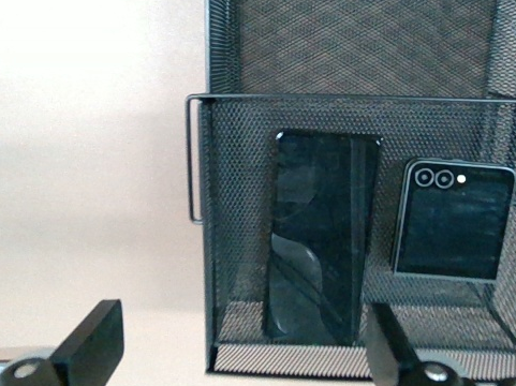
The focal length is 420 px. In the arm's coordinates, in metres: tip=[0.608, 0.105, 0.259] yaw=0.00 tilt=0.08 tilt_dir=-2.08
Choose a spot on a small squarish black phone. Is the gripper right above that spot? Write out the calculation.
Small squarish black phone: pixel (455, 220)
Where the gripper would land: (267, 207)
Offset right in the picture ≈ 0.129 m
Offset up in the picture ≈ -0.004 m
Picture right, in the arm's axes = (cos(yaw), sin(yaw)) = (cos(0.00), sin(0.00)) = (1.000, 0.000)
Picture up, in the arm's axes = (-sin(yaw), cos(yaw)) = (0.000, 1.000)
Move = offset right × picture right + offset up × picture up = 0.129 × (1.000, 0.000) + (-0.004) × (0.000, 1.000) = (0.129, -0.004) m
Goal = tip + move = (0.608, 0.105) + (0.129, -0.004) = (0.737, 0.101) m
Distance to move = √(0.129² + (-0.004)²) = 0.129 m
Lined up (within 0.02 m)? 0.129 ≥ 0.02, so no
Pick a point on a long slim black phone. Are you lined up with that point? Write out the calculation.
Long slim black phone: pixel (321, 234)
Where the gripper would land: (267, 207)
Offset right in the picture ≈ 0.038 m
Offset up in the picture ≈ -0.014 m
Picture right, in the arm's axes = (cos(yaw), sin(yaw)) = (cos(0.00), sin(0.00)) = (1.000, 0.000)
Picture up, in the arm's axes = (-sin(yaw), cos(yaw)) = (0.000, 1.000)
Move = offset right × picture right + offset up × picture up = 0.038 × (1.000, 0.000) + (-0.014) × (0.000, 1.000) = (0.038, -0.014) m
Goal = tip + move = (0.608, 0.105) + (0.038, -0.014) = (0.646, 0.091) m
Distance to move = √(0.038² + (-0.014)²) = 0.040 m
Lined up (within 0.02 m)? 0.040 ≥ 0.02, so no
